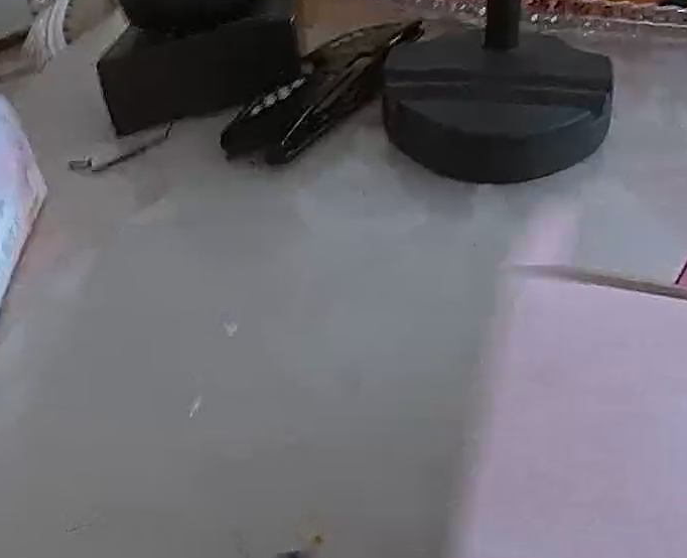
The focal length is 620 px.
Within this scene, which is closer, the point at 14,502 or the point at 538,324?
the point at 538,324

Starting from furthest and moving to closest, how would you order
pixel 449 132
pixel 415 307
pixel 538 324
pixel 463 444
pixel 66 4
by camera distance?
pixel 66 4 > pixel 449 132 > pixel 415 307 > pixel 463 444 > pixel 538 324

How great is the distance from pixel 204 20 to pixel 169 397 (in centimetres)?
19.7

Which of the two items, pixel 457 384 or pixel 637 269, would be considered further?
pixel 637 269

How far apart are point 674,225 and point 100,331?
19.5 centimetres

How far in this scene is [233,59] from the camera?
279 mm

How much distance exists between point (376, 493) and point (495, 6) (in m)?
0.212

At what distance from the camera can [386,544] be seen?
0.121 m

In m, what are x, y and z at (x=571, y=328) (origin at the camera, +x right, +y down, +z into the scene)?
(0.032, 0.007, 0.083)

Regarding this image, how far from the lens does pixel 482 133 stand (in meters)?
0.214

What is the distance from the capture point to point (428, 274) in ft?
0.608

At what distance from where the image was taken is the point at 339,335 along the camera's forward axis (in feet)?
0.561

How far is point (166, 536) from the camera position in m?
0.131

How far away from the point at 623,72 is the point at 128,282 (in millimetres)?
260

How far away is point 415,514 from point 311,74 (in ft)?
0.725

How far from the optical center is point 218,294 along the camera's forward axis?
19.3 cm

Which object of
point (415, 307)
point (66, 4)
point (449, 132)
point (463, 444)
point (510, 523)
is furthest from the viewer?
point (66, 4)

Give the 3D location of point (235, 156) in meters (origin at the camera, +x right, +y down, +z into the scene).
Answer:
(-0.048, -0.053, 0.260)

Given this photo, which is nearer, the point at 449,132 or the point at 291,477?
the point at 291,477

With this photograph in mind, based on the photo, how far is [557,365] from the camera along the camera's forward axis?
3.06 inches

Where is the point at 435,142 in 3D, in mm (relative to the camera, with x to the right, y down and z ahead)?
(32, -51, 224)

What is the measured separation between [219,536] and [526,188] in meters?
0.156

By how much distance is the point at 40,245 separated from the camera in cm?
23.8
